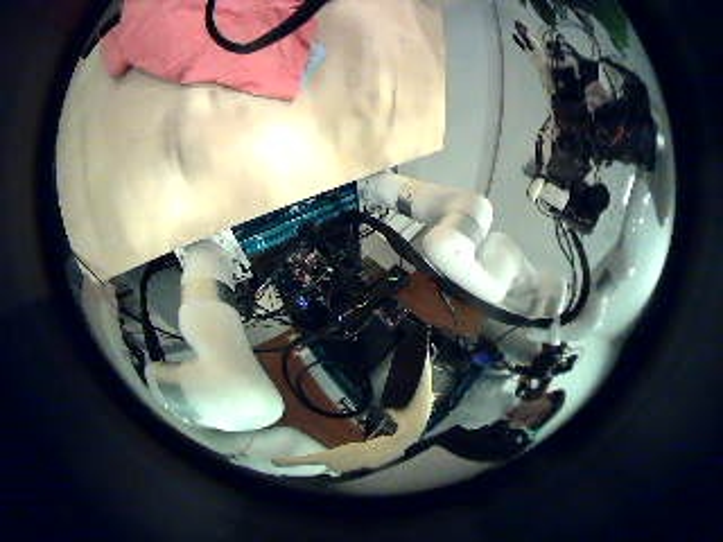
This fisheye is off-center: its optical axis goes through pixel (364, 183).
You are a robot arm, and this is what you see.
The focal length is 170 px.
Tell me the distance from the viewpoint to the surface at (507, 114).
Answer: 28.0 inches
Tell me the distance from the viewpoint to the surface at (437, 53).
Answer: 18.5 inches
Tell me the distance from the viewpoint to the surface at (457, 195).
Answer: 12.4 inches
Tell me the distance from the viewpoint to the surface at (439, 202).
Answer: 13.0 inches
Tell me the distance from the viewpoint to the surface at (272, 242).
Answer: 13.9 inches
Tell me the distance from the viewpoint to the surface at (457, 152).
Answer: 40.5 inches
